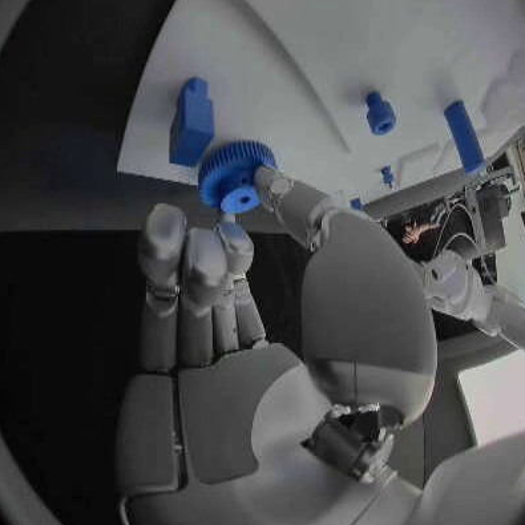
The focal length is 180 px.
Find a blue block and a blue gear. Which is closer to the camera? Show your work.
Blue block: at (193, 126), depth ≈ 5.6 cm
Blue gear: at (226, 180), depth ≈ 12.3 cm
Comparison: 5.6 < 12.3
Closer to the camera: blue block
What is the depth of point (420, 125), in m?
0.098
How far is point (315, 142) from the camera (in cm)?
12.7
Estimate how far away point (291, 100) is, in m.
0.085
